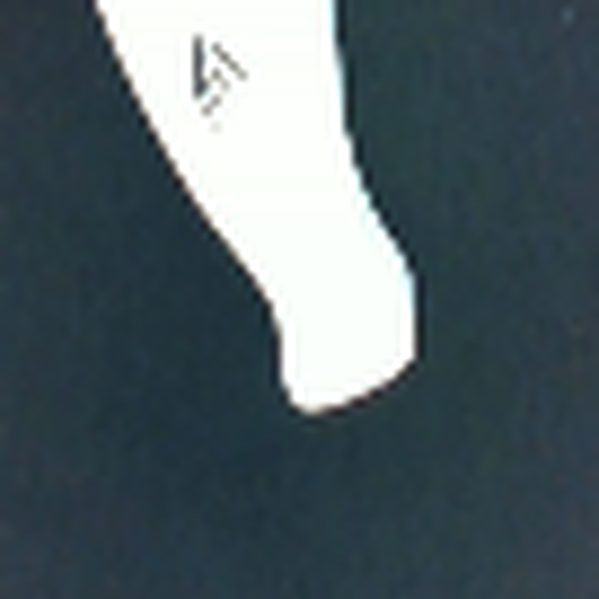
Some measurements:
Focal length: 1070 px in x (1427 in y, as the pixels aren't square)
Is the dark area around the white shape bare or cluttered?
Bare
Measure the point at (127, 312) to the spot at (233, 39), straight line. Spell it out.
six centimetres
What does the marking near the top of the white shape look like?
It is a small, dark, angular mark made of slanted and broken lines.
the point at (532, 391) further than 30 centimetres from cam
no
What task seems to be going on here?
No clear task visible
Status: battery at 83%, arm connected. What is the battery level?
83%
